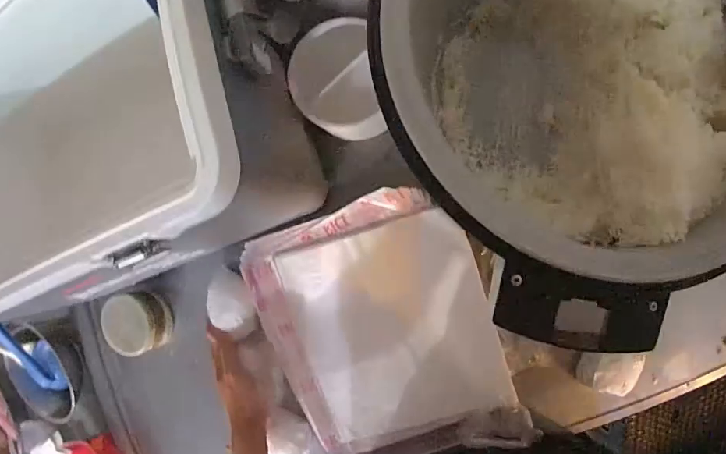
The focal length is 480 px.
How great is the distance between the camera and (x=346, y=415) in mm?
625

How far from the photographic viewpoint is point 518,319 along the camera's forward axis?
0.302 m

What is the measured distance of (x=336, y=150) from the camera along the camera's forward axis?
57.6 cm

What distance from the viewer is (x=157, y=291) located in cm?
69.1

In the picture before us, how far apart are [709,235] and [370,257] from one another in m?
0.403

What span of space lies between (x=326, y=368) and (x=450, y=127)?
0.356 m

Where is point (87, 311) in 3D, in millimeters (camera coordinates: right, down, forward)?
(-500, 157, 750)

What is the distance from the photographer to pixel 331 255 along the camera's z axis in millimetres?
621

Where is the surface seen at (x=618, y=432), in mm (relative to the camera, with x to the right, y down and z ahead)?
(520, 451, 840)

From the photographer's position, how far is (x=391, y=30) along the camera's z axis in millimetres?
300

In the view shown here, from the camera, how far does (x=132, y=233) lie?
307 mm

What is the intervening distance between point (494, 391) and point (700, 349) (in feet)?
1.029

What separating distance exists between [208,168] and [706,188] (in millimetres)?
369

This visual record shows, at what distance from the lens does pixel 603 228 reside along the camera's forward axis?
1.199 ft

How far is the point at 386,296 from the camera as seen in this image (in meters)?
0.606

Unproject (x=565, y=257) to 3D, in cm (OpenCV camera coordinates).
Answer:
(12.5, 2.1, 27.9)
